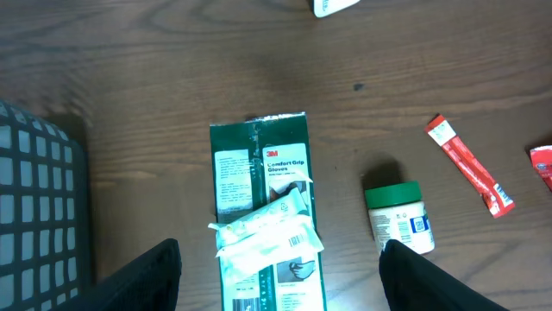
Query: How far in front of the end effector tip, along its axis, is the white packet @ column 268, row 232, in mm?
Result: 201
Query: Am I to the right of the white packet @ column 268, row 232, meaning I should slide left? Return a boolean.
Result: True
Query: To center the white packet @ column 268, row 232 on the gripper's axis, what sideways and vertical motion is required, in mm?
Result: 12 left / 168 down
